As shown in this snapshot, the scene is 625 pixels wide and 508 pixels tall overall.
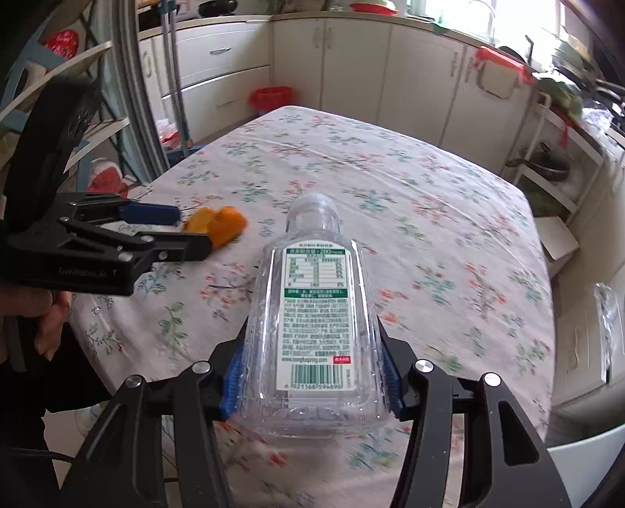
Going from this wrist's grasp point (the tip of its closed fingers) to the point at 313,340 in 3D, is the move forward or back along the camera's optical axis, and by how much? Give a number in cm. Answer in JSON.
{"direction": "back", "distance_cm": 4.1}

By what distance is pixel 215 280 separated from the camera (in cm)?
17.4

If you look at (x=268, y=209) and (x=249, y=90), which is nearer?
(x=268, y=209)

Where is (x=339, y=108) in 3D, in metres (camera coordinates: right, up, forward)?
(0.158, 0.893, 1.191)

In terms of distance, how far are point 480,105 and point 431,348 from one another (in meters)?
1.204

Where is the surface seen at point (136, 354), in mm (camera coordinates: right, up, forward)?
(-126, -66, 128)

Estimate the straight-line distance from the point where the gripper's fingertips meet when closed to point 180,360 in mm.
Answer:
92

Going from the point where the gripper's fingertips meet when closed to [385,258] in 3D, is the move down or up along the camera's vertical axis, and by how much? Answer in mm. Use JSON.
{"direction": "up", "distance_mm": 40}

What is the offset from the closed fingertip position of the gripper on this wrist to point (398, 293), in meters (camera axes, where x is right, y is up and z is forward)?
(0.064, 0.013, 0.044)

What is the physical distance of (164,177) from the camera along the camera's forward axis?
0.263 m

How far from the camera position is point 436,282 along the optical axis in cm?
17.9

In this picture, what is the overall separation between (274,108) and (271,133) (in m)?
1.097

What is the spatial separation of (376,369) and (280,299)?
0.049m

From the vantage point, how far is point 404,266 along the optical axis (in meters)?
0.189

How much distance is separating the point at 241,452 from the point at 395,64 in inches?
54.43

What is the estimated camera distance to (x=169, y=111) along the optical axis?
2.716 ft

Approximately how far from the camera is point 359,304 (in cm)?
10.1

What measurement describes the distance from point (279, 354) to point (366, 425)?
0.043m

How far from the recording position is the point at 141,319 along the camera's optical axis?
146 millimetres

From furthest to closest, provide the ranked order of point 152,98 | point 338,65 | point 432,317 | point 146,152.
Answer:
point 338,65 > point 152,98 > point 146,152 > point 432,317

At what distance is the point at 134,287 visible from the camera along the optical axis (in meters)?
0.162

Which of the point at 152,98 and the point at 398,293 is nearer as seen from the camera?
the point at 398,293

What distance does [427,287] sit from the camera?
6.97 inches

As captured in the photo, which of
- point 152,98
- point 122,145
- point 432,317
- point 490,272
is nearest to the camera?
point 432,317

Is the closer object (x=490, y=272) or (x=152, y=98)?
(x=490, y=272)

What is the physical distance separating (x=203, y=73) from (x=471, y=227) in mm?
1335

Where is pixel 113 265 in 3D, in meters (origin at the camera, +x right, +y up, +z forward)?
(-0.086, -0.002, 0.078)
